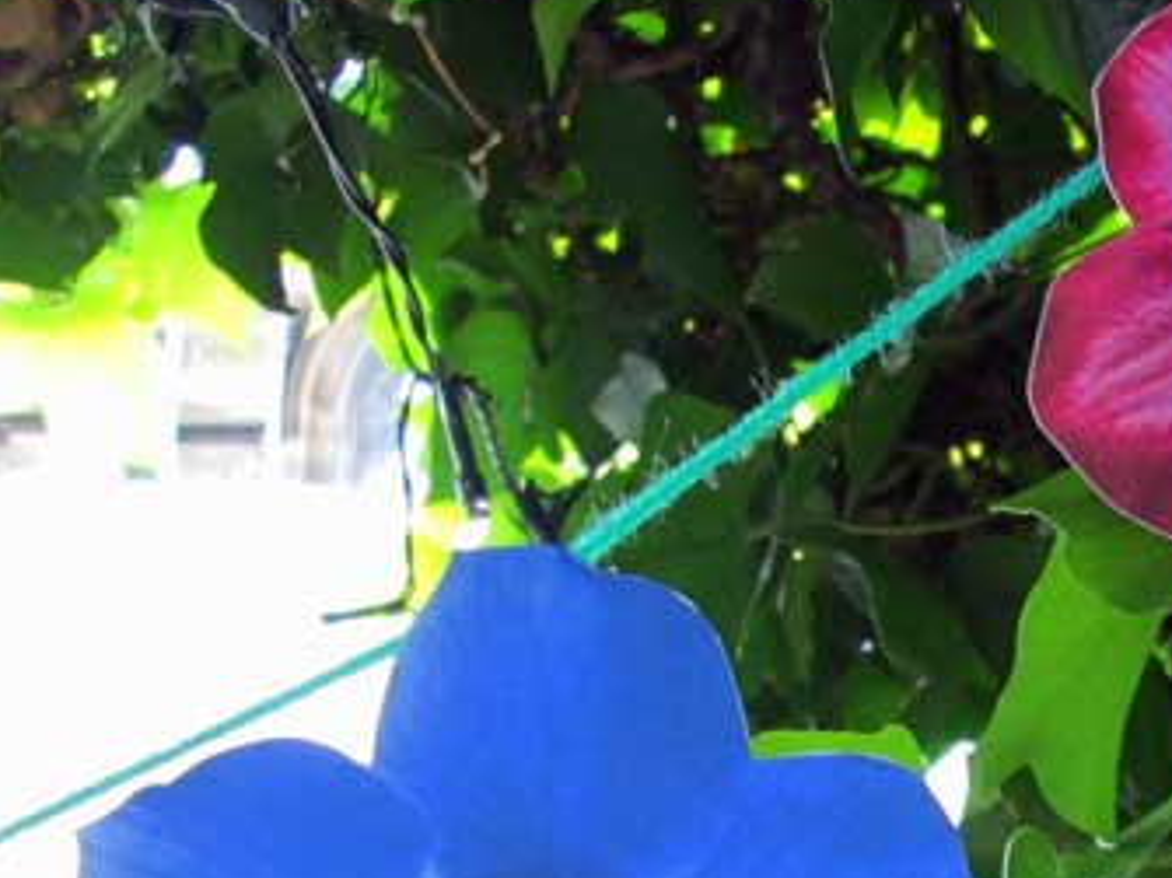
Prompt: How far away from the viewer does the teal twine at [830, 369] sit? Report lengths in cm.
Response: 50.6 cm

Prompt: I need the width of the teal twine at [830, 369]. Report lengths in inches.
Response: 0.1 in

